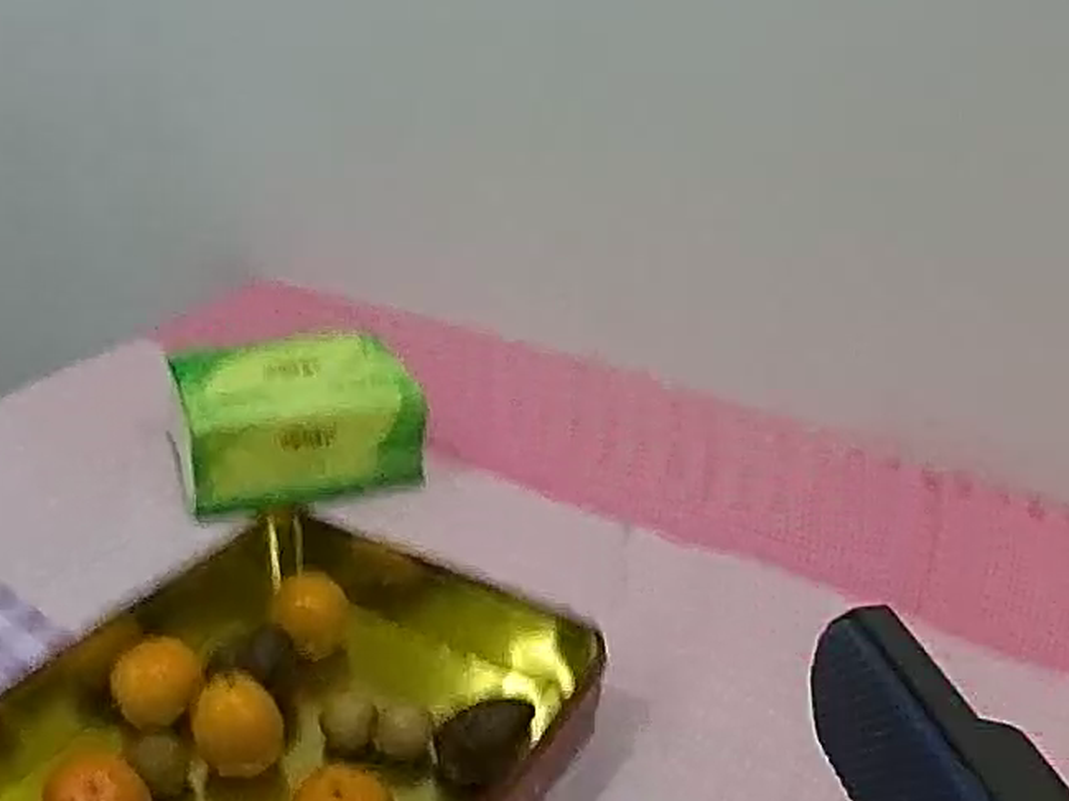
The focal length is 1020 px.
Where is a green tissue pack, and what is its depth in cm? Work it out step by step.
Location: (300, 419)
Opposite edges: (173, 437), (423, 405)
Size in pixels = √((423 − 173)² + (437 − 405)²) = 252 px
Physical size ≈ 13.7 cm
Distance from the camera = focal length × physical size / size in pixels = 1020 × 13.7 / 252 = 55.5 cm
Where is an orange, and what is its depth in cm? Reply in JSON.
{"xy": [89, 798], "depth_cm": 32.7}
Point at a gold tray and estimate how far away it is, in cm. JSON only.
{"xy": [438, 633], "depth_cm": 44.7}
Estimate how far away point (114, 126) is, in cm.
94.5
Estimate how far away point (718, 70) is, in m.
0.577
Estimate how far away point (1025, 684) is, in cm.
39.4
